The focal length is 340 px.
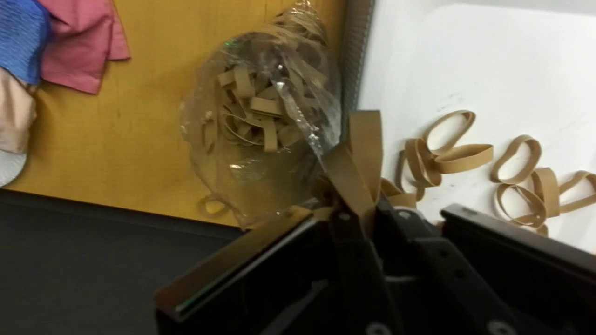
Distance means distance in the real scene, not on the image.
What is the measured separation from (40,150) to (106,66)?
190 millimetres

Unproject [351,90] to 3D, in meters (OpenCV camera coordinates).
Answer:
(0.052, -0.075, 0.333)

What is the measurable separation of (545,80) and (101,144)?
57.6 cm

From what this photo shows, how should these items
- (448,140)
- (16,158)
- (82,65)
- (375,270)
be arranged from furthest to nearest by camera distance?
1. (16,158)
2. (82,65)
3. (448,140)
4. (375,270)

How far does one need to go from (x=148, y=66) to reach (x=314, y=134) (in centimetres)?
34.1

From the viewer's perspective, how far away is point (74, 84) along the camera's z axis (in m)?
0.484

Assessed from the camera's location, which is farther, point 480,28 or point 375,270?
point 480,28

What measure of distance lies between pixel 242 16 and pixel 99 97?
9.66 inches

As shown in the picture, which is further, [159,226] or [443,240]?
[159,226]

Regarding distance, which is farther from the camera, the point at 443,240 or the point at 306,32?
the point at 306,32

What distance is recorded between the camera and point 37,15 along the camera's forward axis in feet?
1.258

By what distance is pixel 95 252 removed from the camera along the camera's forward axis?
21.42 inches

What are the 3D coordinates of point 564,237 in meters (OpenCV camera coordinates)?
(0.278, 0.072, 0.356)

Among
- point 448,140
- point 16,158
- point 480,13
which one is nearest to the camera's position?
point 480,13

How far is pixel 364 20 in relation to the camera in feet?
1.014

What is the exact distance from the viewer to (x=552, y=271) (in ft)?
0.317

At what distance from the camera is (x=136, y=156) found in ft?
1.757

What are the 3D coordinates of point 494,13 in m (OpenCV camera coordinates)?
(0.165, -0.130, 0.287)

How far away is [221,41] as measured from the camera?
464 mm

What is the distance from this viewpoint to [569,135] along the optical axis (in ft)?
1.044

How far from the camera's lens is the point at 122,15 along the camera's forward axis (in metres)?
0.462

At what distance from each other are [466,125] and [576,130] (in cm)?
9.9
